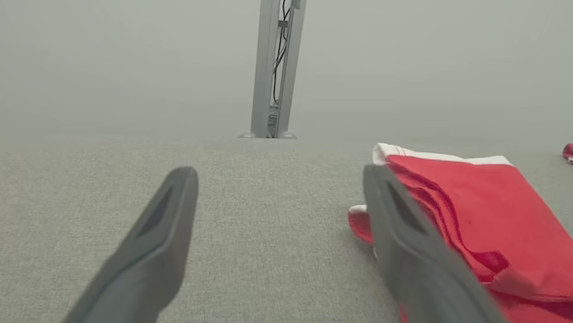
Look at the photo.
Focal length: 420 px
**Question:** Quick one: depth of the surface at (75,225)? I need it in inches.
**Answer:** about 11.7 in

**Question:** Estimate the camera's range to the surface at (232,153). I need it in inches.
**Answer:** about 16.8 in

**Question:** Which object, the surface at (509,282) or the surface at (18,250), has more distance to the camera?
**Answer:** the surface at (18,250)

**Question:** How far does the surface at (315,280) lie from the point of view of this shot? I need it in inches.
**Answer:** about 10.7 in

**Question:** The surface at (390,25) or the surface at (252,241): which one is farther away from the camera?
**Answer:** the surface at (390,25)

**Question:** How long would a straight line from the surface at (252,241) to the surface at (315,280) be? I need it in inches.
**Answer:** about 2.1 in

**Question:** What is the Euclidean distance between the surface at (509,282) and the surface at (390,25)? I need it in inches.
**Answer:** about 23.6 in

